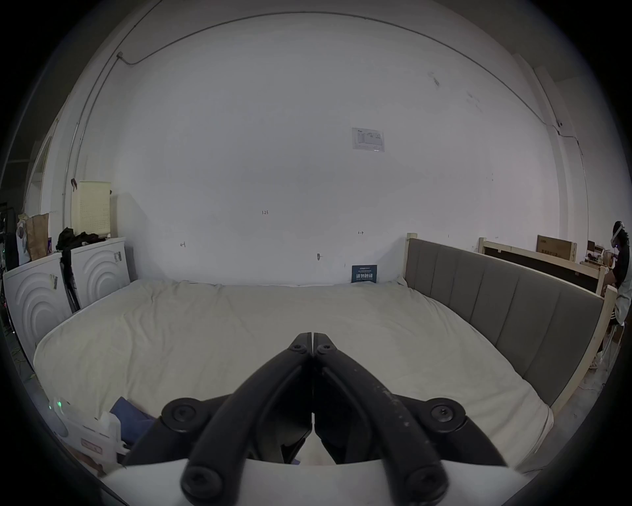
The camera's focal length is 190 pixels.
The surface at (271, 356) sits 20 inches from the camera.
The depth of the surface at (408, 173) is 45 inches.
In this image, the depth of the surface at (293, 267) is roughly 47 inches.
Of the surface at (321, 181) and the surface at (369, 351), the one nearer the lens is the surface at (369, 351).
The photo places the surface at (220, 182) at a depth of 43 inches.
